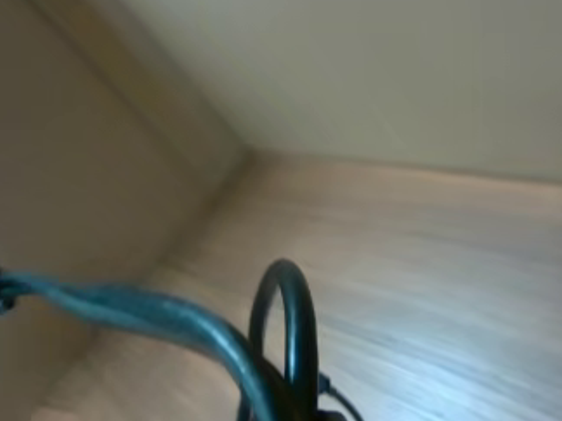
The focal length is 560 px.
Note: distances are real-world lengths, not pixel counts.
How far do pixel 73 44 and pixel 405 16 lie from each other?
0.597 m

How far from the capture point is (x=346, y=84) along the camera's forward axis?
0.711 meters

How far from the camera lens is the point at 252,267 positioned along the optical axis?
83.6 centimetres

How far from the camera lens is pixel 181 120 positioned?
1034 millimetres

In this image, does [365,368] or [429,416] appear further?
[365,368]

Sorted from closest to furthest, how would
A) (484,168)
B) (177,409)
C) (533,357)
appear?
(533,357) → (484,168) → (177,409)

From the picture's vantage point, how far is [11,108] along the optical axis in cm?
89.3

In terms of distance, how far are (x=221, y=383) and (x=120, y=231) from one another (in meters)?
0.409

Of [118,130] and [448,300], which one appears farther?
[118,130]

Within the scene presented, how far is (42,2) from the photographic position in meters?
0.895

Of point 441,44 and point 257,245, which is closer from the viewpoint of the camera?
point 441,44

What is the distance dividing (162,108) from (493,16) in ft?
2.190

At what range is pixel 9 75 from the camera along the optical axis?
34.89 inches

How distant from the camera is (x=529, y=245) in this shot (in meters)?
0.552

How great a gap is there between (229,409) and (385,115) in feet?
1.335

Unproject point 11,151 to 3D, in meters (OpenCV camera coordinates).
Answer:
(-0.422, -0.092, 0.900)

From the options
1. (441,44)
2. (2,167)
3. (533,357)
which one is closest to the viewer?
(533,357)

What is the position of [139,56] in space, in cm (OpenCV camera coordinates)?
(-24.0, -26.3, 98.0)

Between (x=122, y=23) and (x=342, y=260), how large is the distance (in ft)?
1.815

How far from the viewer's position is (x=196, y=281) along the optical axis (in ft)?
2.971

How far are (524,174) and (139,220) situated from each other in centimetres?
66.3

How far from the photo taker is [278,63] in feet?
2.553

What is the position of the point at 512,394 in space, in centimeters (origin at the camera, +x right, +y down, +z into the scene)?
(19.6, 15.6, 46.1)
